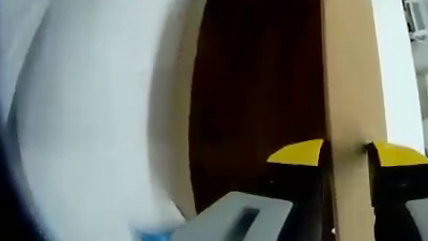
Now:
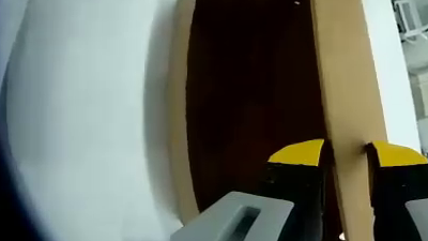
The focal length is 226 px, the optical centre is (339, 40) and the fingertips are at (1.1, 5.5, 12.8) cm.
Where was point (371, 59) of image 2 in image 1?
[377, 59]
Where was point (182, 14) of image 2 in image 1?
[195, 4]
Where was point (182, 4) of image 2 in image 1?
out of view
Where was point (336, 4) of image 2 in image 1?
[345, 2]
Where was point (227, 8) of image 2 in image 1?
out of view
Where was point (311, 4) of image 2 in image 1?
[321, 2]
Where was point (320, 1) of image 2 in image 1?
out of view
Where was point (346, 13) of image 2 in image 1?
[354, 11]
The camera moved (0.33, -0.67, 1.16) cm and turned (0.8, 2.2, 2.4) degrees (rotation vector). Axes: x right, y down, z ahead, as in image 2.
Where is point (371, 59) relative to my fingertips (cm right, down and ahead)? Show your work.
Match in image 1: (377, 59)
Lens distortion: small
Corrected for the turn = (377, 59) rotated by (-0.8, -2.2, -2.4) degrees = (369, 61)
Parallax in x = 369 − 371 = -2 px, too small to triangulate
Estimated depth ≈ 13.9 cm
Right of the camera = (x − centre x) × depth ÷ focal length = (371 − 339) × 13.9 ÷ 226 = 2.0 cm
Down from the camera = (y − centre y) × depth ÷ focal length = (59 − 40) × 13.9 ÷ 226 = 1.2 cm
From the fingertips = (right, down, depth) − fingertips = (2.0, 1.2, 13.9) − (1.1, 5.5, 12.8) = (0.9, -4.3, 1.1) cm
Is that point where the fingertips would close? no
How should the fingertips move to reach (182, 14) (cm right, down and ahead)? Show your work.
Match in image 1: (195, 4)
Lens distortion: too large to triangulate
Estimated depth ≈ 22.1 cm
Right of the camera ≈ -18.8 cm
Down from the camera ≈ -3.1 cm
From the fingertips = (right, down, depth) − fingertips = (-18.8, -3.1, 22.1) − (1.1, 5.5, 12.8) = (-19.9, -8.6, 9.3) cm
Is that point where the fingertips would close? no
